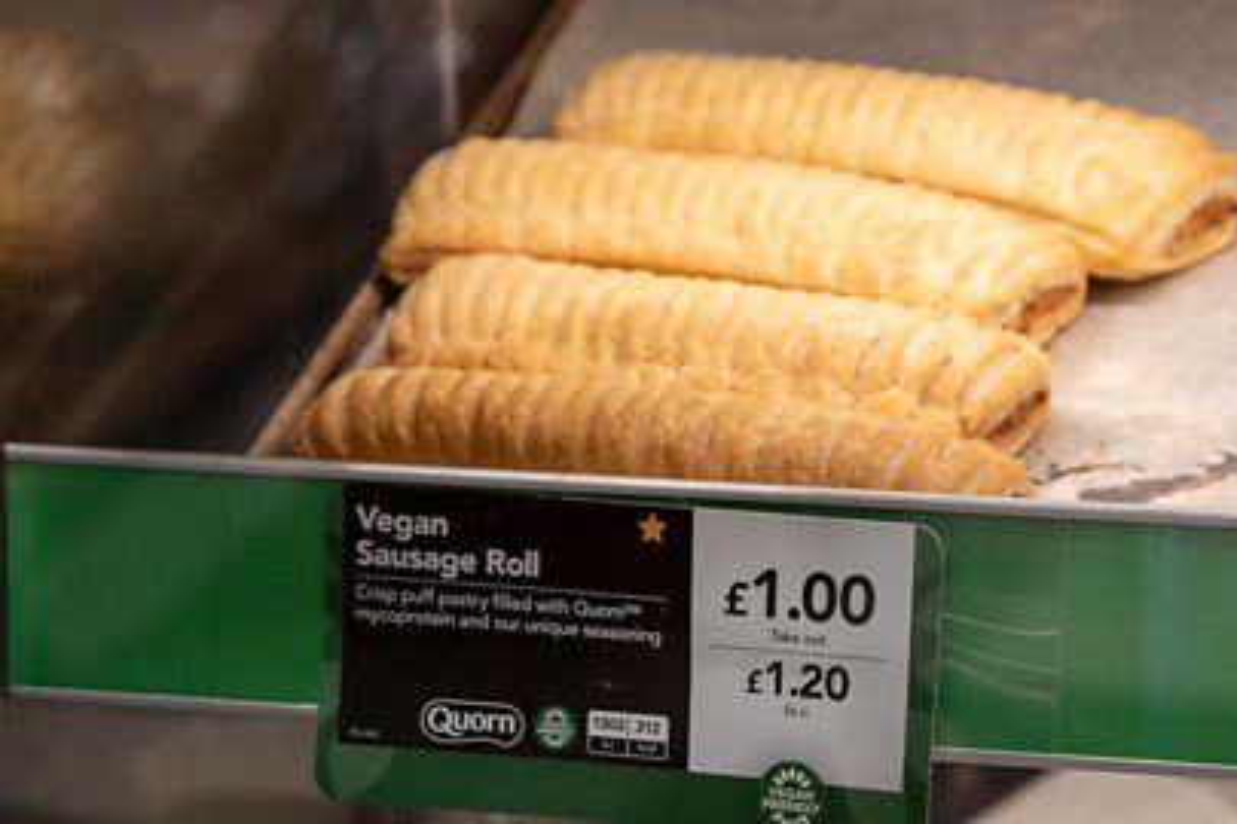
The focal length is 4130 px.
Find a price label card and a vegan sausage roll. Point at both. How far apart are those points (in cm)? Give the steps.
Price label card: at (801, 645), depth ≈ 70.2 cm
Vegan sausage roll: at (639, 434), depth ≈ 90.6 cm
Difference in the image plane ≈ 4.7 cm
Depth difference = 90.6 − 70.2 = 20.4 cm
Distance = √(difference in the image plane² + depth difference²) = √(4.7² + 20.4²) = 20.9 cm
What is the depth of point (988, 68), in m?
1.089
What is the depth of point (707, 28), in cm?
112.4
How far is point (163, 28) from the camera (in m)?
0.885
